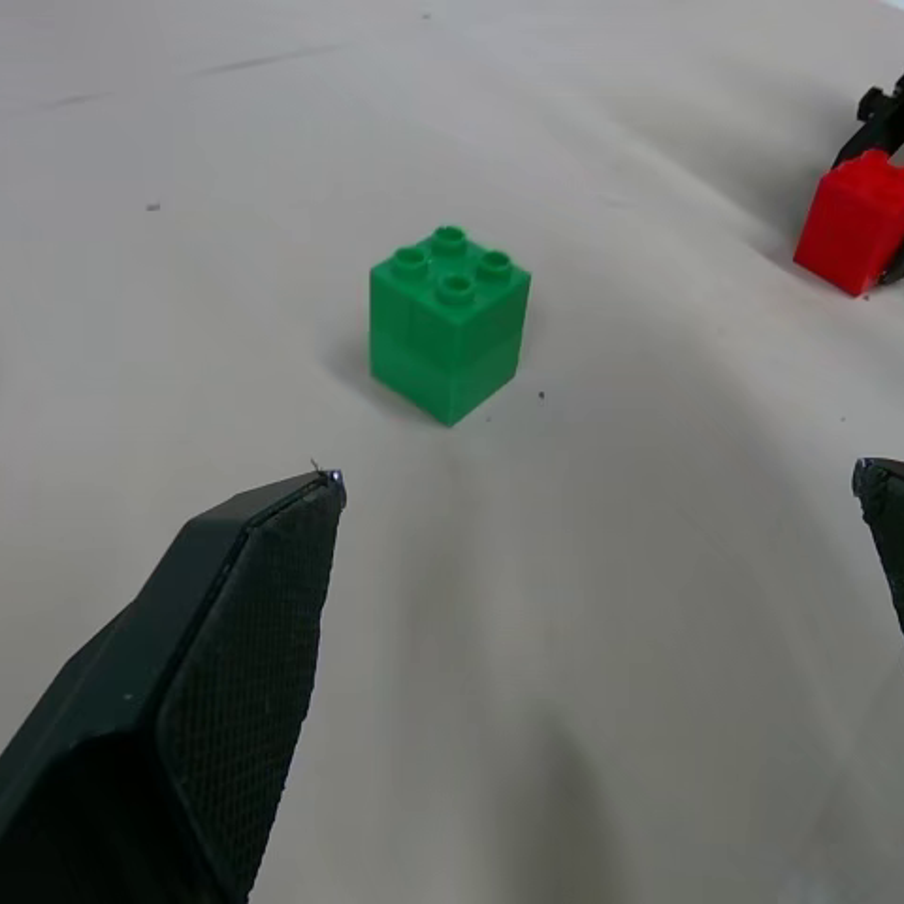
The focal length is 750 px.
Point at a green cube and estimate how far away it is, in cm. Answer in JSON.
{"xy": [447, 300], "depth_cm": 18.6}
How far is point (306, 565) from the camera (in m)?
0.087
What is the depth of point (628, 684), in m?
0.168
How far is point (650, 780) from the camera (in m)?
0.154
